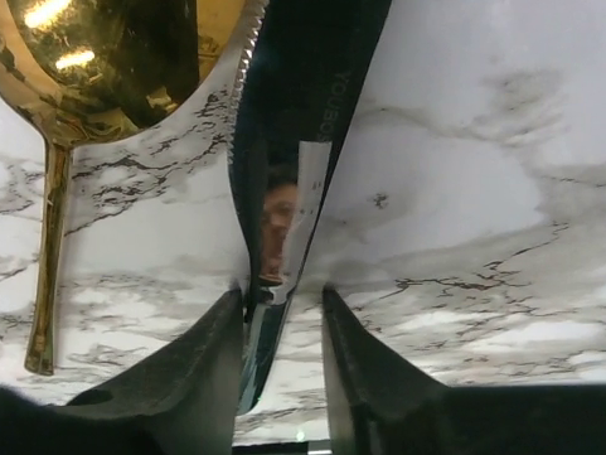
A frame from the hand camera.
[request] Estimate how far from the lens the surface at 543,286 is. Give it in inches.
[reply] 5.4 inches
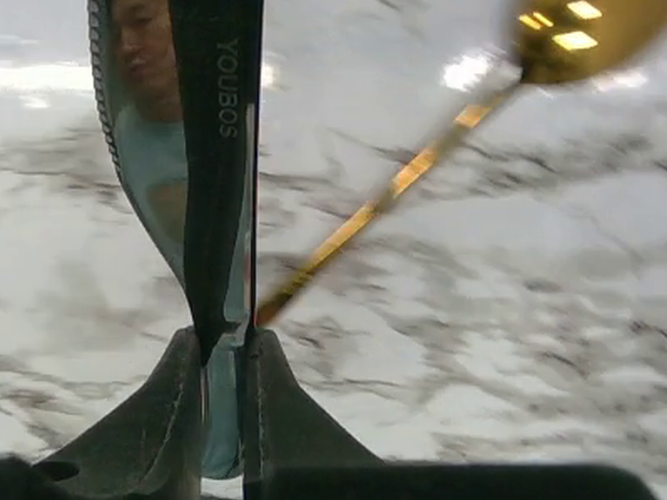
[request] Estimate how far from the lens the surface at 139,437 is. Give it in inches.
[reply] 3.3 inches
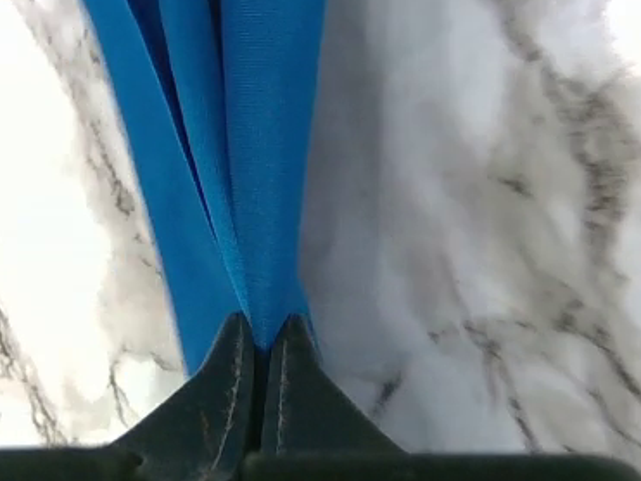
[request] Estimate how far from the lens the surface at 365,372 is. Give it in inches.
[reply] 7.3 inches
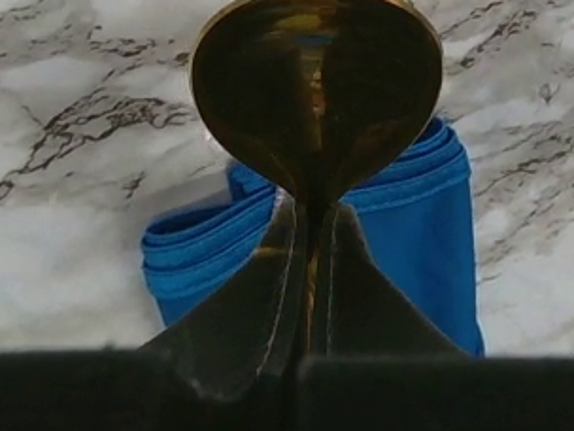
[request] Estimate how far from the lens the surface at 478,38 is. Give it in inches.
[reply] 8.5 inches
